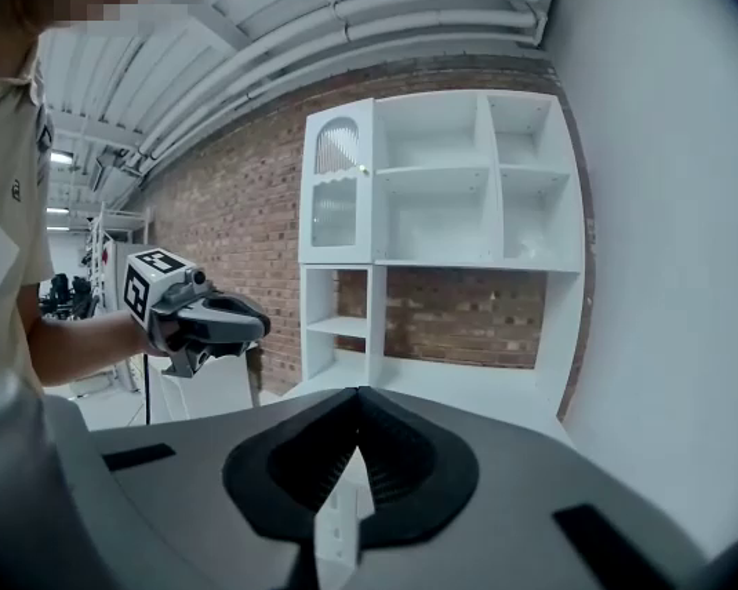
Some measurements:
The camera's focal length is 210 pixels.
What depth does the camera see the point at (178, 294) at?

approx. 0.190 meters

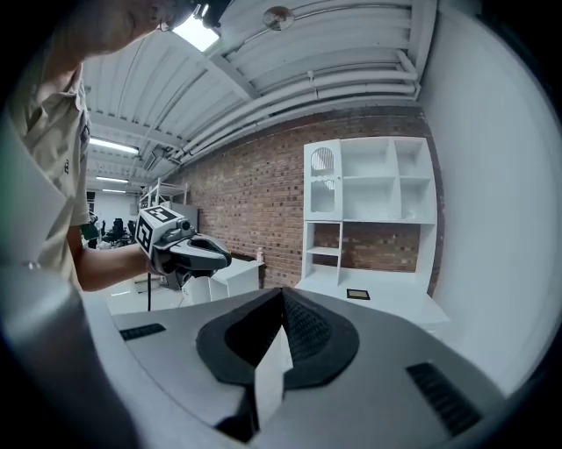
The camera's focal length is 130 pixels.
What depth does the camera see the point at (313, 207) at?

approx. 1.025 meters

